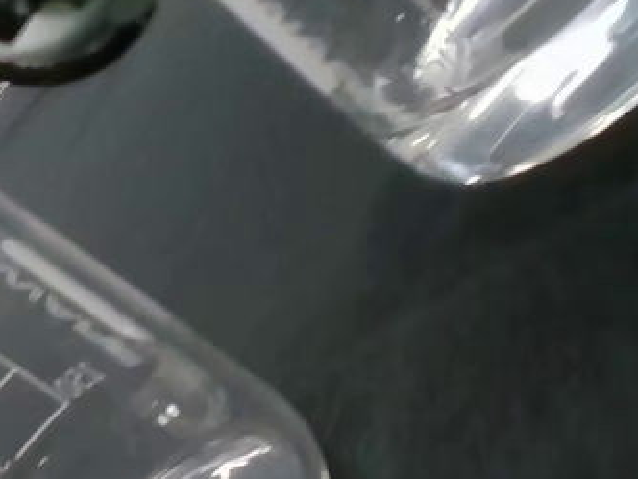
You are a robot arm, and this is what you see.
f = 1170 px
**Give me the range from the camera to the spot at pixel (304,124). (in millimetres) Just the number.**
221

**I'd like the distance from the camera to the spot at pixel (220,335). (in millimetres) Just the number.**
185

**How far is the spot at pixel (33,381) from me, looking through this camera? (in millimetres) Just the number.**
147

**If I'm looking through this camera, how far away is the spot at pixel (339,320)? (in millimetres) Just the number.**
155

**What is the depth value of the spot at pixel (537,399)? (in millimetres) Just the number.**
112

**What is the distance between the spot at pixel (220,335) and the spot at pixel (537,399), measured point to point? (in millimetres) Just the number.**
81

